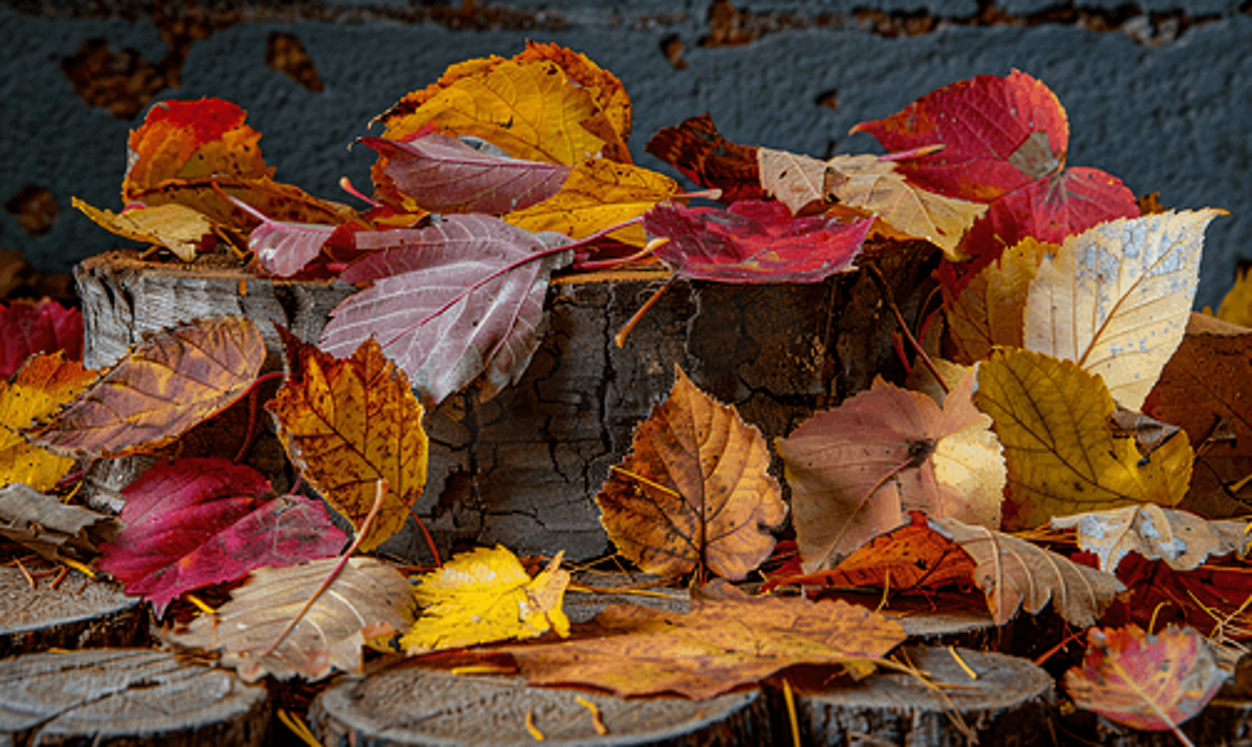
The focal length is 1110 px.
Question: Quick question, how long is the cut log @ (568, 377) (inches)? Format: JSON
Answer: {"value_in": 12.1}

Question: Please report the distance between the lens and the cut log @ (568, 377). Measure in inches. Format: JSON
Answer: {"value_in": 16.4}

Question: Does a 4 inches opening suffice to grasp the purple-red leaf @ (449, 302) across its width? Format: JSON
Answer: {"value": true}

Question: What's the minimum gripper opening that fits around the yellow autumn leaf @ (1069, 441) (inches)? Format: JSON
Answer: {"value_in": 3.2}

